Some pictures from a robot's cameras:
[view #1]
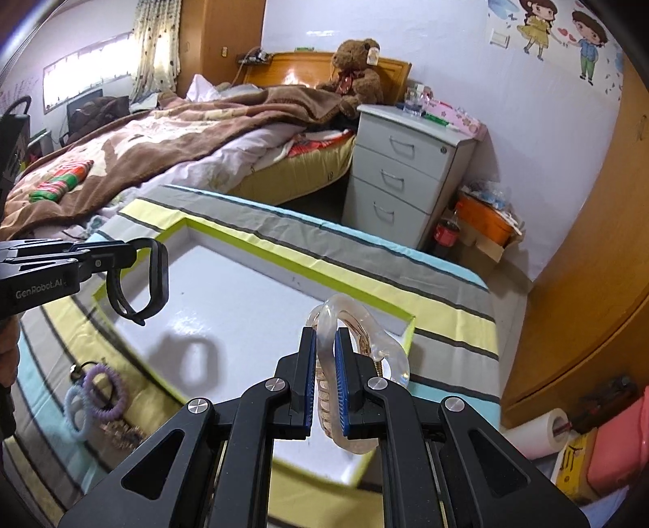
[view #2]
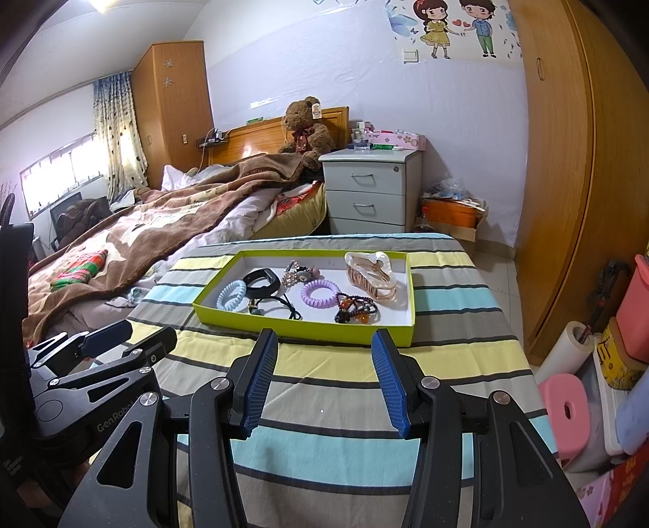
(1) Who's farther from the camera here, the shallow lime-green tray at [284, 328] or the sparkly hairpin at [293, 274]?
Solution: It would be the sparkly hairpin.
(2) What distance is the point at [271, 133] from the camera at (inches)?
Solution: Looks like 63.6 inches.
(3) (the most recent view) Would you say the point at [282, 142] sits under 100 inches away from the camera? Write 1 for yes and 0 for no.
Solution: 1
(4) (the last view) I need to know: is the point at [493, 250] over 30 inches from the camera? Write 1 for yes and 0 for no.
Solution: 1
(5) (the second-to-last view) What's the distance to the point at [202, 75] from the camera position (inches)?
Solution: 52.7 inches.
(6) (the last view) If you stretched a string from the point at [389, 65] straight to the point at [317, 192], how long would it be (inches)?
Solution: Roughly 36.5 inches.
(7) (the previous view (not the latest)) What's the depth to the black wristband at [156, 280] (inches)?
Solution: 5.7 inches.
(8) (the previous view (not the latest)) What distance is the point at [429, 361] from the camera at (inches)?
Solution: That's 8.3 inches.
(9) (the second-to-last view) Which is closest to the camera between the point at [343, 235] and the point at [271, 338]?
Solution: the point at [271, 338]
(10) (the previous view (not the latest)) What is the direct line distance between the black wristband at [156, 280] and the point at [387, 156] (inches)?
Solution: It comes to 35.4 inches.
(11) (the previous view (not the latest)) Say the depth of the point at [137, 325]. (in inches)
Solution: The camera is 7.6 inches from the point at [137, 325].
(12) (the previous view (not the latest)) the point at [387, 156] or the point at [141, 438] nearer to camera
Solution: The point at [141, 438] is nearer.
